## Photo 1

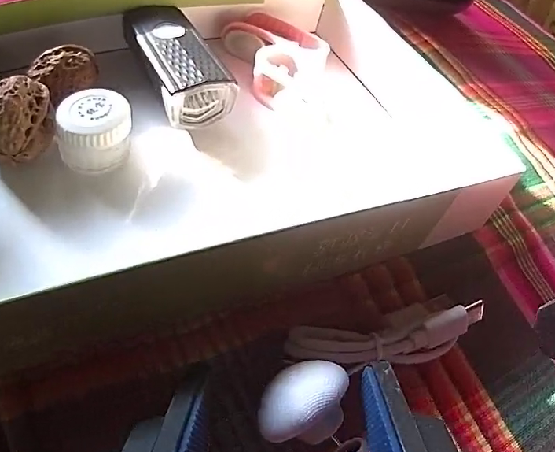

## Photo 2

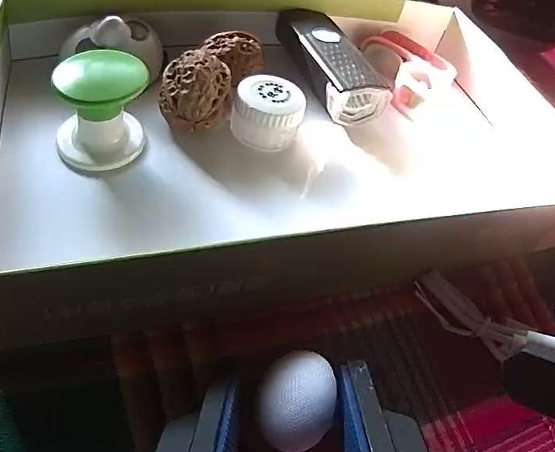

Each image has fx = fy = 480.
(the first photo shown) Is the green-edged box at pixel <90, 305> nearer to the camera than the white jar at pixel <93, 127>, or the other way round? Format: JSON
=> {"value": "green-edged box"}
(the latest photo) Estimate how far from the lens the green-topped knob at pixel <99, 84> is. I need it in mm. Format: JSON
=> {"value_mm": 143}
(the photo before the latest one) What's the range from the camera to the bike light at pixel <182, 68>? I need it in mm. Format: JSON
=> {"value_mm": 172}
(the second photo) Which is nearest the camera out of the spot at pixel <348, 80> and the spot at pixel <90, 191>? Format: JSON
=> {"value": "spot at pixel <90, 191>"}
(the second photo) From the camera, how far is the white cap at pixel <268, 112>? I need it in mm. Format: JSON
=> {"value_mm": 171}
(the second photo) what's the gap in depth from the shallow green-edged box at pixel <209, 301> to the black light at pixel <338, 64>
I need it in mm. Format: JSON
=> {"value_mm": 71}
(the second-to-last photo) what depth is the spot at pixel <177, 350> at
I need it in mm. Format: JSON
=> {"value_mm": 130}
